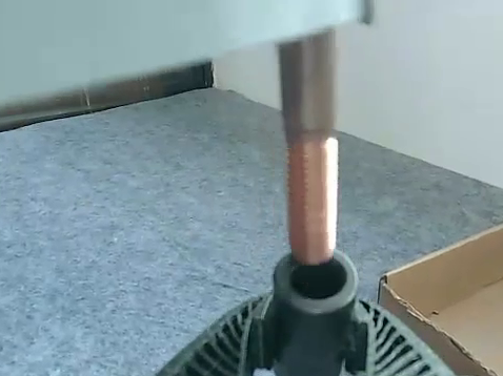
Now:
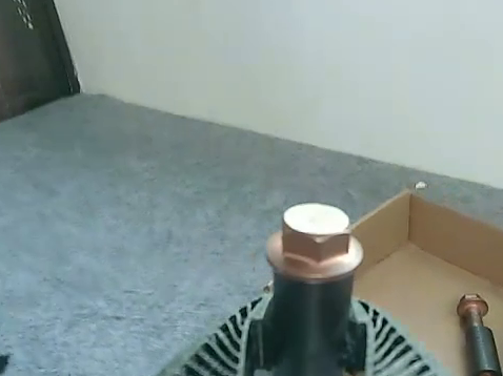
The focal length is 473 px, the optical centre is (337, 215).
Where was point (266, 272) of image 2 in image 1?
[373, 274]
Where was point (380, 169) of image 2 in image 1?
[497, 195]
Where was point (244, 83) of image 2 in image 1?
[369, 93]
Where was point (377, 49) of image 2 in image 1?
out of view
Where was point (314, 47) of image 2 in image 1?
[449, 62]
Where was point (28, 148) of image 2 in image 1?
[162, 127]
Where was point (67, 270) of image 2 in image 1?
[184, 235]
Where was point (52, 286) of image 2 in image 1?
[169, 246]
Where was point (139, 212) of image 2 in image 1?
[254, 196]
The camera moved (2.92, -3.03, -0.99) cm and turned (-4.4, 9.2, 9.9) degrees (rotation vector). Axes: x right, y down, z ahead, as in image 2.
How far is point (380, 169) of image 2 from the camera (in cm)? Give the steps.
In image 1: (497, 195)
Lens distortion: small
With the camera's turn undone = (497, 195) rotated by (4.4, -9.2, -9.9) degrees = (409, 140)
Parallax in x = 409 - 380 = 29 px
Pixels from centre = 409 - 337 = 72 px
Depth = (focal length * move right - pixels from centre * move ahead) / parallax = (473 * 2.92 - 72 * (-0.99)) / 29 = (1381.16 - (-71.28)) / 29 = 1452.44 / 29 = 50.1 cm
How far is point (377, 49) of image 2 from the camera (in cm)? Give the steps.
In image 1: out of view, so can't triangulate
Depth: about 45.8 cm
